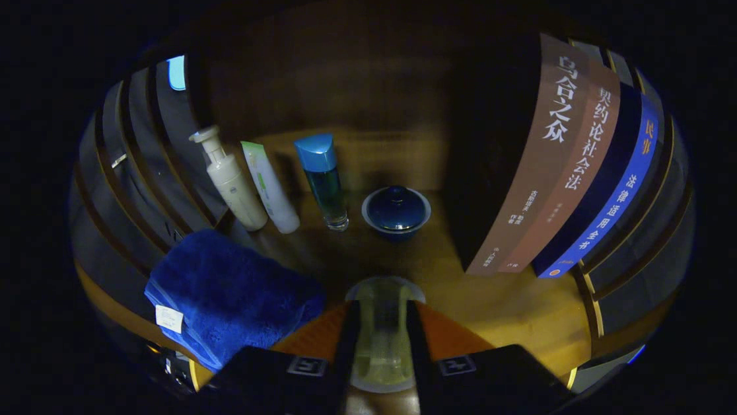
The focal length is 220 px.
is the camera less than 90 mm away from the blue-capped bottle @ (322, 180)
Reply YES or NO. NO
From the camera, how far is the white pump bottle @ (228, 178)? 227 mm
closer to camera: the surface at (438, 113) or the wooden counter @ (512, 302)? the wooden counter @ (512, 302)
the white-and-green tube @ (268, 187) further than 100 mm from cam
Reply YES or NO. YES
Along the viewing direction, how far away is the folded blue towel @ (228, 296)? 147 mm
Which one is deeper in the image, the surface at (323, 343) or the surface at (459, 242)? the surface at (459, 242)
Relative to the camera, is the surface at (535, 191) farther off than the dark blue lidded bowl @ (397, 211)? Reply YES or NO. NO
